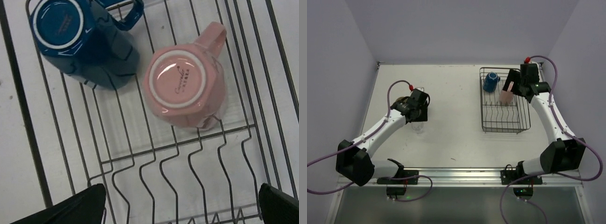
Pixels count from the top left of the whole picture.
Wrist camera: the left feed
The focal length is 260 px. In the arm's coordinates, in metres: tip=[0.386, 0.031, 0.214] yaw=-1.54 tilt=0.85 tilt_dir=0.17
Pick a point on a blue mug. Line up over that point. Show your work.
Blue mug: pixel (82, 39)
Where the gripper would land: (206, 157)
Offset right in the image ≈ -0.096 m
Offset up in the image ≈ 0.111 m
Image right, in the arm's axes = (cos(yaw), sin(yaw)) = (cos(-1.54), sin(-1.54)) = (0.031, -1.000)
Image up, in the arm's axes = (-sin(yaw), cos(yaw)) = (1.000, 0.031)
Move = offset right × image right + offset up × image up = -0.096 × (0.031, -1.000) + 0.111 × (1.000, 0.031) = (0.108, 0.099) m
Target = tip + move = (0.386, 0.031) + (0.108, 0.099) = (0.494, 0.130) m
Length of the move = √(0.108² + 0.099²) = 0.147 m
Lined up before moving (within 0.02 m)? 0.147 ≥ 0.02, so no
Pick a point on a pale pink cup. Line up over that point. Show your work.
Pale pink cup: pixel (183, 86)
Where the gripper would land: (206, 157)
Offset right in the image ≈ -0.008 m
Offset up in the image ≈ 0.067 m
Image right, in the arm's axes = (cos(yaw), sin(yaw)) = (cos(-1.54), sin(-1.54)) = (0.031, -1.000)
Image up, in the arm's axes = (-sin(yaw), cos(yaw)) = (1.000, 0.031)
Move = offset right × image right + offset up × image up = -0.008 × (0.031, -1.000) + 0.067 × (1.000, 0.031) = (0.067, 0.010) m
Target = tip + move = (0.386, 0.031) + (0.067, 0.010) = (0.453, 0.041) m
Length of the move = √(0.067² + 0.010²) = 0.068 m
Lined up before moving (within 0.02 m)? 0.068 ≥ 0.02, so no
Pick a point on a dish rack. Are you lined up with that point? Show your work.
Dish rack: pixel (277, 73)
Where the gripper would land: (206, 157)
Offset right in the image ≈ 0.090 m
Offset up in the image ≈ 0.108 m
Image right, in the arm's axes = (cos(yaw), sin(yaw)) = (cos(-1.54), sin(-1.54)) = (0.031, -1.000)
Image up, in the arm's axes = (-sin(yaw), cos(yaw)) = (1.000, 0.031)
Move = offset right × image right + offset up × image up = 0.090 × (0.031, -1.000) + 0.108 × (1.000, 0.031) = (0.111, -0.087) m
Target = tip + move = (0.386, 0.031) + (0.111, -0.087) = (0.497, -0.056) m
Length of the move = √(0.111² + (-0.087)²) = 0.141 m
Lined up (within 0.02 m)? 0.141 ≥ 0.02, so no
